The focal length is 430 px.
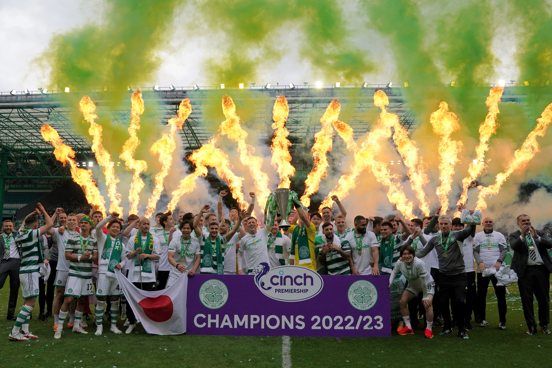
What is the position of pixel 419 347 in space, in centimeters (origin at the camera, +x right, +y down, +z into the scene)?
(213, 242, 641)

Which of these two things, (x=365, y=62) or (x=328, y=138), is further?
(x=328, y=138)

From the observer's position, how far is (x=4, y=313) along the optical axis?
358 inches

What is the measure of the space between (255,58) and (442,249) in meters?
16.6

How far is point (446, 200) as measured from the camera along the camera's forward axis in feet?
77.7

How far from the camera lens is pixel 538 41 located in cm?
1931

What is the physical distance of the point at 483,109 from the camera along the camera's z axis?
21.8 m

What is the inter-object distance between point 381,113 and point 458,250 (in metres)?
19.4

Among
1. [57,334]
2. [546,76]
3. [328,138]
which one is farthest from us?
[328,138]

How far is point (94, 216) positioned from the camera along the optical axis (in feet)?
29.2

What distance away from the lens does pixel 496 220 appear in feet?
89.1

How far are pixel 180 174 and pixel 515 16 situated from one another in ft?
75.5

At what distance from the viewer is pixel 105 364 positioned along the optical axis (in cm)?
540

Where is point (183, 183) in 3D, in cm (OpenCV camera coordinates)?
(-666, -2, 3111)

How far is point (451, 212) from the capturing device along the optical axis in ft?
92.8

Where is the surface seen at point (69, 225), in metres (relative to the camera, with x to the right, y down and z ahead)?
(-3.54, 0.70, 7.42)

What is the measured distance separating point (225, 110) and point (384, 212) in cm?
1369

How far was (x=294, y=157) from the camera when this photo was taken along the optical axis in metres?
34.8

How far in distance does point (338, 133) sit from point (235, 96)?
6354 mm

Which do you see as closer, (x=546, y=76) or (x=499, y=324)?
(x=499, y=324)

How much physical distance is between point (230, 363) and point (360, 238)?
320 centimetres

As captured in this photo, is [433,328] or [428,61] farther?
[428,61]

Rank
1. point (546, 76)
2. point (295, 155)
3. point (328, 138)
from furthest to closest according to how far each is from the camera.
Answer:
point (295, 155) → point (328, 138) → point (546, 76)
